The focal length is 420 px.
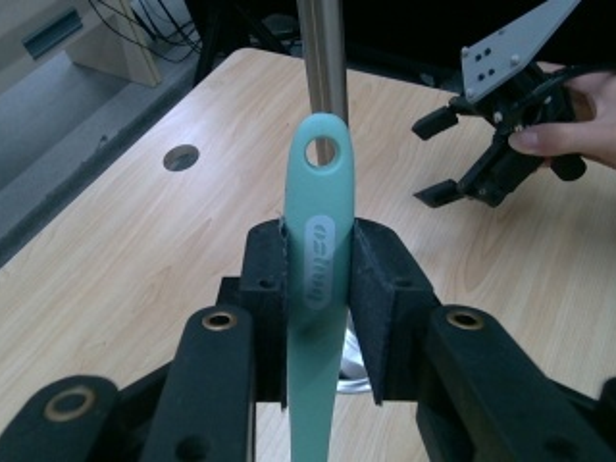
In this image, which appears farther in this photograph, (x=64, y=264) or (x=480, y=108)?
(x=64, y=264)

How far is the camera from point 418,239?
429 millimetres

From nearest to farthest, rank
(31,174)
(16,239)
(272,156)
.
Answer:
(272,156), (16,239), (31,174)

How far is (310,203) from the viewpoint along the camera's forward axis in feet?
0.338

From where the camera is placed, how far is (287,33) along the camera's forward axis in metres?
1.782

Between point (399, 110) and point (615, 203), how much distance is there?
24.9 cm

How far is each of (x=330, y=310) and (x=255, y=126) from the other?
0.478 metres

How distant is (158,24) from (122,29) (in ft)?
1.571

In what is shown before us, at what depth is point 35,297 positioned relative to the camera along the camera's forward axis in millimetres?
434

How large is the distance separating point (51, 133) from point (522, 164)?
6.106ft

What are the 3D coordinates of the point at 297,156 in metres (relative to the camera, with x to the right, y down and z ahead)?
(-0.003, -0.018, 0.103)

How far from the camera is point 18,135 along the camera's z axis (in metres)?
1.682

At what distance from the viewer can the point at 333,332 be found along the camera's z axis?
0.118 metres

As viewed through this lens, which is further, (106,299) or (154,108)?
(154,108)

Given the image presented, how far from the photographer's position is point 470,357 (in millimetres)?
63

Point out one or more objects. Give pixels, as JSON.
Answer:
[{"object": "steel stand pole", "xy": [324, 58]}]

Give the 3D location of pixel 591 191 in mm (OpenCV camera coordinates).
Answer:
(283, -40, 439)

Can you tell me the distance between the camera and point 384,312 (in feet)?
0.263
